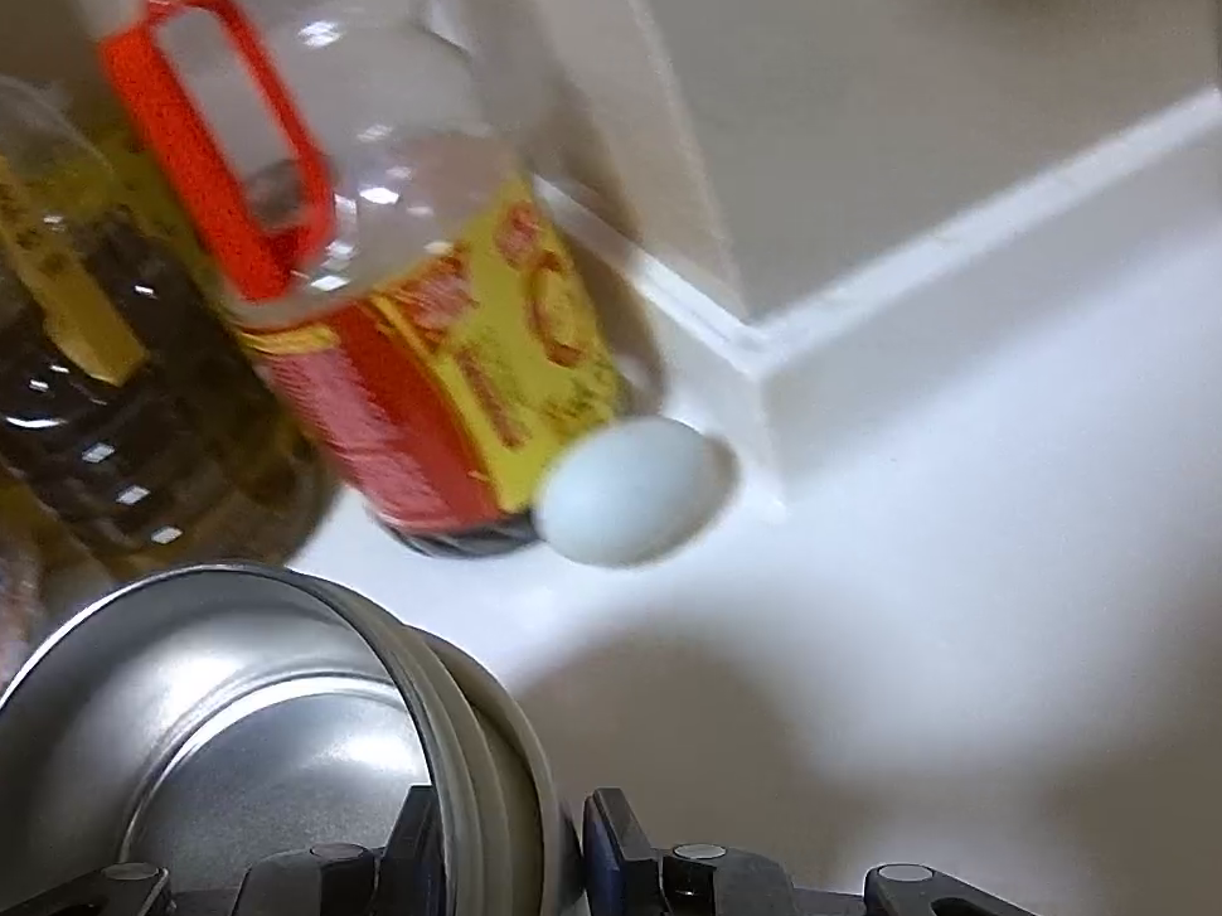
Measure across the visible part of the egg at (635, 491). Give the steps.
Actual span ≈ 4.8 cm
Edge pixels: (601, 430), (671, 554)
Apparent span = sqrt((671 - 601)^2 + (554 - 430)^2) = 142 px
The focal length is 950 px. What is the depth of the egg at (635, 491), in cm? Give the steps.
Depth = focal length * actual span / apparent span = 950 * 4.8 / 142 = 32.1 cm
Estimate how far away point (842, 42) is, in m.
0.231
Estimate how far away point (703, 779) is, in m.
0.260
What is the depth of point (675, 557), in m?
0.318
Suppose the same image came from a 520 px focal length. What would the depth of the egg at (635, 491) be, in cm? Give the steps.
Depth = focal length * actual span / apparent span = 520 * 4.8 / 142 = 17.6 cm
